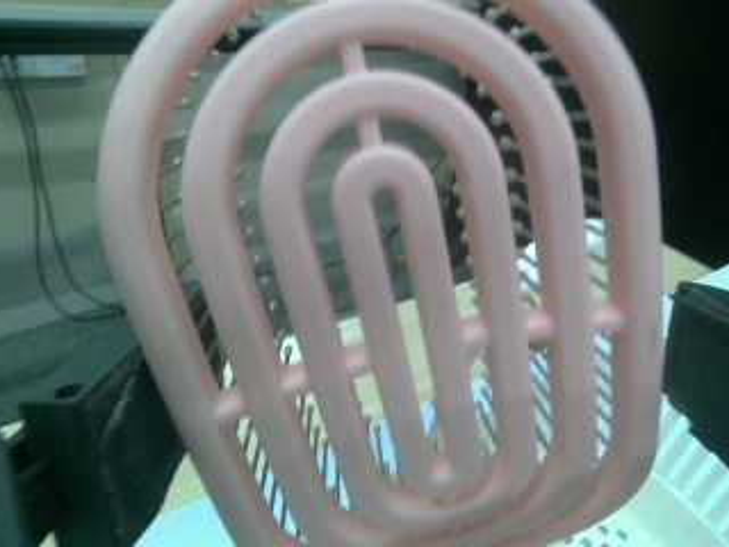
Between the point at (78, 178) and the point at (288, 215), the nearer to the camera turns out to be the point at (288, 215).
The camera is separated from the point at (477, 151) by six centimetres.
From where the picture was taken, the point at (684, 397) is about eight centimetres away.
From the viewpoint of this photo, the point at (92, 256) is one hundred twenty-four centimetres away.
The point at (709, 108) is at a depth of seventy-six centimetres.
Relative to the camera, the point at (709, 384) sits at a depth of seven centimetres.
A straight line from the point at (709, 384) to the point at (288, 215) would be seven centimetres long.
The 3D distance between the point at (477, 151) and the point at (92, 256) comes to one hundred thirty-six centimetres.
